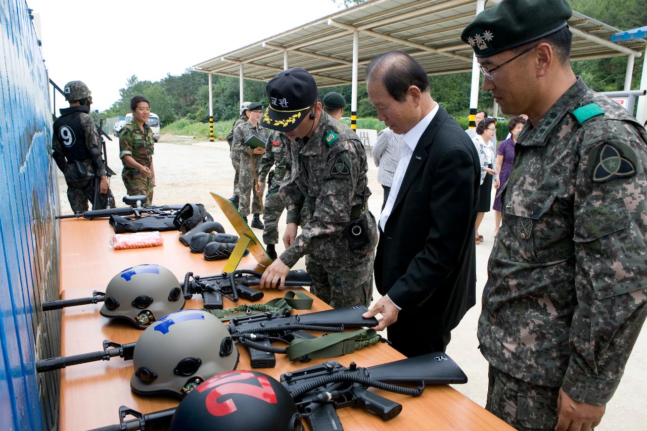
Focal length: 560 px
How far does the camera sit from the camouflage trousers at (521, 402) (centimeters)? I'd estimate 136.8 cm.
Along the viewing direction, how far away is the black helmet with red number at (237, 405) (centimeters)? 107.1 cm or so.
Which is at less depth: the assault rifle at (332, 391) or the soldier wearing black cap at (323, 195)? Pretty sure it's the assault rifle.
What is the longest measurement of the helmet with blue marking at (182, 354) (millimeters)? I'd say 261 mm.
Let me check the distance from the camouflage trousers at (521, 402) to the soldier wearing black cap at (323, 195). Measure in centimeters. Somewhere around 94.6 cm.
